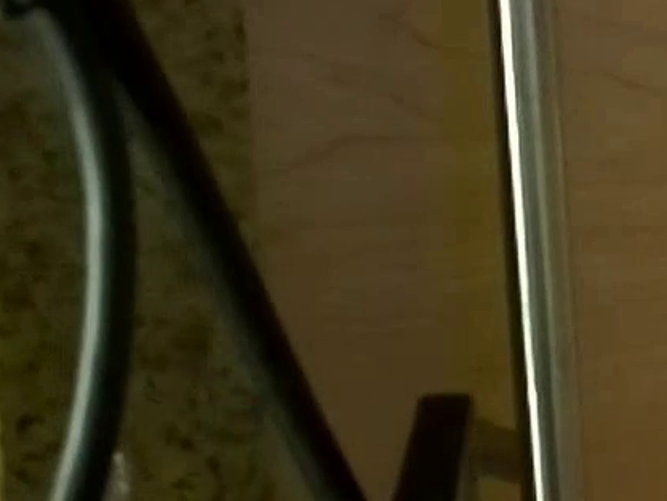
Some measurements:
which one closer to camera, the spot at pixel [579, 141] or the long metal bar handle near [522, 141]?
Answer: The long metal bar handle near [522, 141], by the look of it.
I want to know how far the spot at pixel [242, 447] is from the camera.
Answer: 18 cm, roughly.
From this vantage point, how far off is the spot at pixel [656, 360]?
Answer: About 24 cm.
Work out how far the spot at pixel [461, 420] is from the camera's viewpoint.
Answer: The depth is 14 cm.
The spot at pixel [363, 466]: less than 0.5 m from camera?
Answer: Yes
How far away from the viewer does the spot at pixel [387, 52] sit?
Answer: I'd estimate 22 cm.
